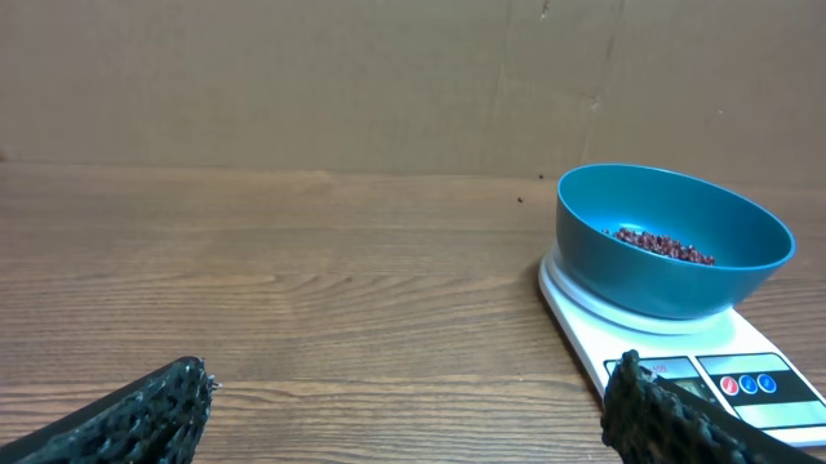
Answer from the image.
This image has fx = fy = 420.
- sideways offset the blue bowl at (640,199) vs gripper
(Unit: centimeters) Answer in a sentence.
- To line the gripper up with the blue bowl at (640,199), it needs to move 21.9 cm right.
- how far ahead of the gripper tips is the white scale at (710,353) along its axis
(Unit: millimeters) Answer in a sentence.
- The forward distance from the fingertips along the gripper's pointing direction to the white scale at (710,353) is 166 mm.
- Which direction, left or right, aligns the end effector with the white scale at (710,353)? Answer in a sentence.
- For alignment with the white scale at (710,353), the direction of travel is right.
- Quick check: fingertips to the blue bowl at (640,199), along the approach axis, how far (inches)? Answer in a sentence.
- Only counting the approach direction, the blue bowl at (640,199) is forward of the fingertip plane by 12.1 in.
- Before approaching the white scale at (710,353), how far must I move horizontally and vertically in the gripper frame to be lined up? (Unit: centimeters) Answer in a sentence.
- The in-plane displacement from the gripper axis to the white scale at (710,353) amounts to 21.9 cm right and 14.3 cm down.
